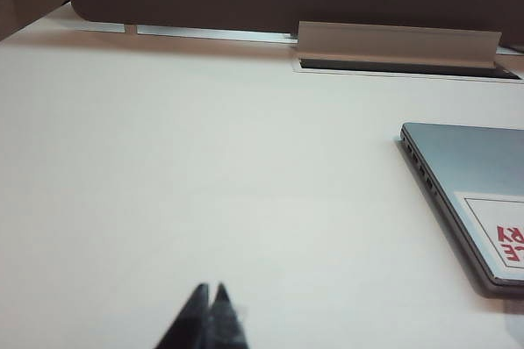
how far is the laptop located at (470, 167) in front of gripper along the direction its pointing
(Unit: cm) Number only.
26.4
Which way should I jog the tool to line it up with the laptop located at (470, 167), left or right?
right
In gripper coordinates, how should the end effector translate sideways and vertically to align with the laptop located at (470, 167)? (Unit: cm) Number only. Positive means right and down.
[21.9, 13.2]
